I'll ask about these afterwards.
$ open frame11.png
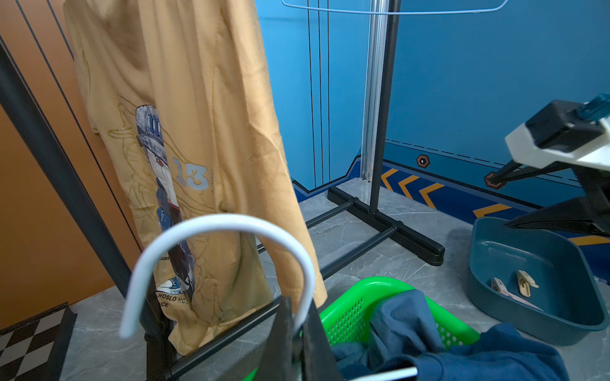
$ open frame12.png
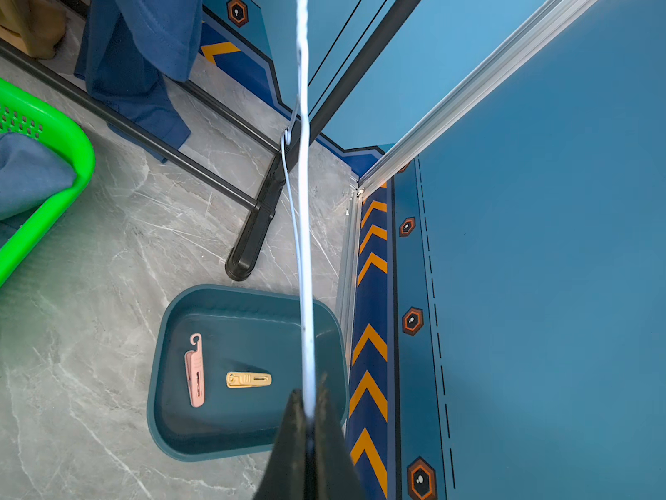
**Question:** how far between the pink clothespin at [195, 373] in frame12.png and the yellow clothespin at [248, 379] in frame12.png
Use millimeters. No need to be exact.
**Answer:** 67 millimeters.

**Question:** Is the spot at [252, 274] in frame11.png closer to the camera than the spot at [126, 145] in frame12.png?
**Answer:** Yes.

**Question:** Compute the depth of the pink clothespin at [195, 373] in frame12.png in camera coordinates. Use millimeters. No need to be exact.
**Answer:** 318 millimeters.

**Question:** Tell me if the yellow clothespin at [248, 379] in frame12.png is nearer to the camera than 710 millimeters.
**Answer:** Yes.

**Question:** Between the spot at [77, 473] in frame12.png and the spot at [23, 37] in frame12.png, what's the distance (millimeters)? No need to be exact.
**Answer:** 482 millimeters.

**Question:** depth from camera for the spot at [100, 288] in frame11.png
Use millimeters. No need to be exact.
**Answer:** 504 millimeters.

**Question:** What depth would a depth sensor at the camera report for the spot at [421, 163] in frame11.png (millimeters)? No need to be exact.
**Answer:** 748 millimeters.

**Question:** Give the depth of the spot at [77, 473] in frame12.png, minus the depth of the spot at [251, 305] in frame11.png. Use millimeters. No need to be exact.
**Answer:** -117 millimeters.

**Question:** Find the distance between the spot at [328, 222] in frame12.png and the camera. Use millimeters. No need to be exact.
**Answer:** 616 millimeters.

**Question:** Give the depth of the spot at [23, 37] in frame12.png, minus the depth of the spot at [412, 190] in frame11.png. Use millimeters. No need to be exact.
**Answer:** -486 millimeters.

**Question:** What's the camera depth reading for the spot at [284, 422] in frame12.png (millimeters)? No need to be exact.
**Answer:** 77 millimeters.

